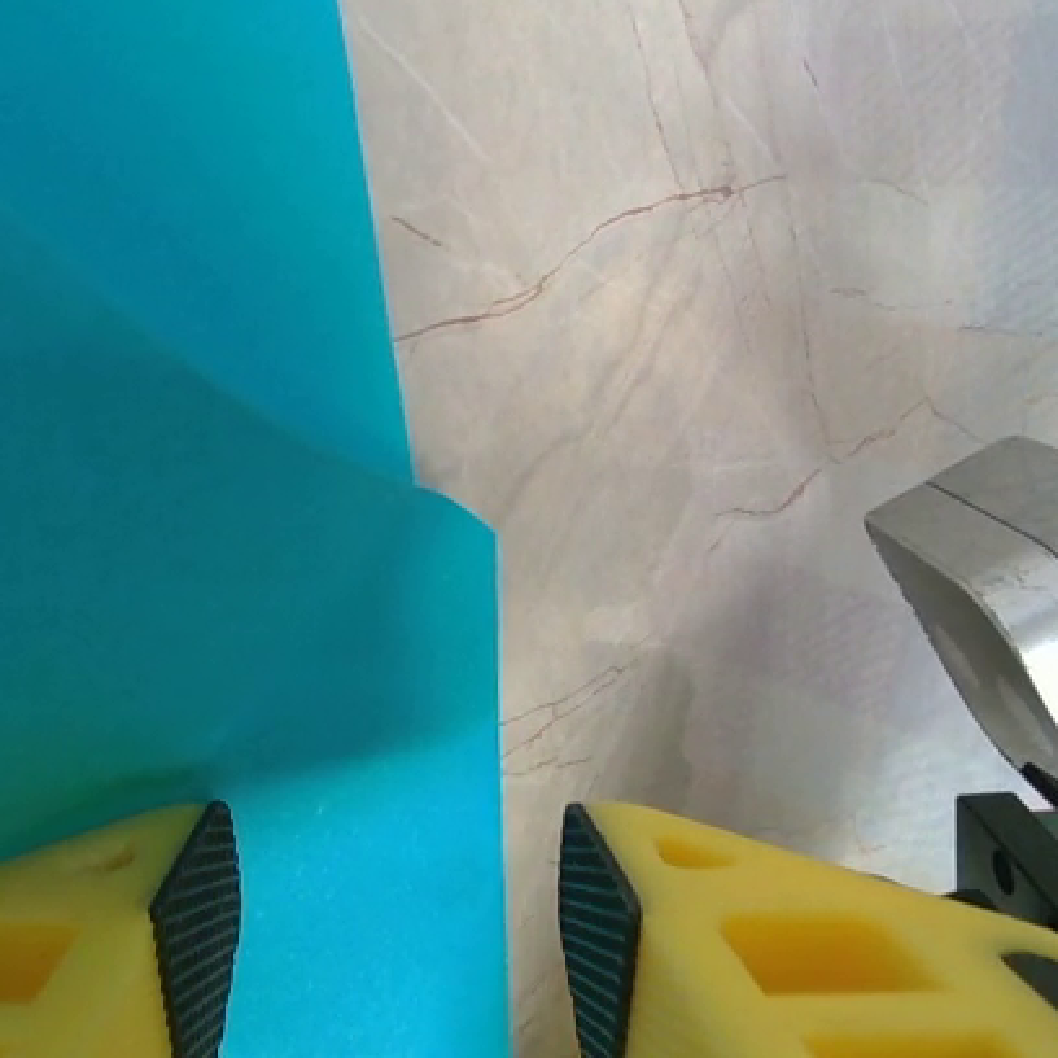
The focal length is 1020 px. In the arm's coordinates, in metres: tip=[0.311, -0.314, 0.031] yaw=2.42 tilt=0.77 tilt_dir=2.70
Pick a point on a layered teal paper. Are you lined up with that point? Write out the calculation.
Layered teal paper: pixel (3, 525)
Where the gripper would land if it went straight down: (326, 812)
Offset right in the image ≈ -0.028 m
Offset up in the image ≈ 0.035 m
Image right, in the arm's axes = (cos(yaw), sin(yaw)) = (cos(2.42), sin(2.42)) = (-0.751, 0.661)
Image up, in the arm's axes = (-sin(yaw), cos(yaw)) = (-0.661, -0.751)
Move = offset right * image right + offset up * image up = -0.028 * (-0.751, 0.661) + 0.035 * (-0.661, -0.751) = (-0.002, -0.045) m
Target = tip + move = (0.311, -0.314) + (-0.002, -0.045) = (0.309, -0.359) m
Distance to move = sqrt((-0.002)^2 + (-0.045)^2) = 0.045 m
Lined up (within 0.02 m)? 0.045 >= 0.02, so no
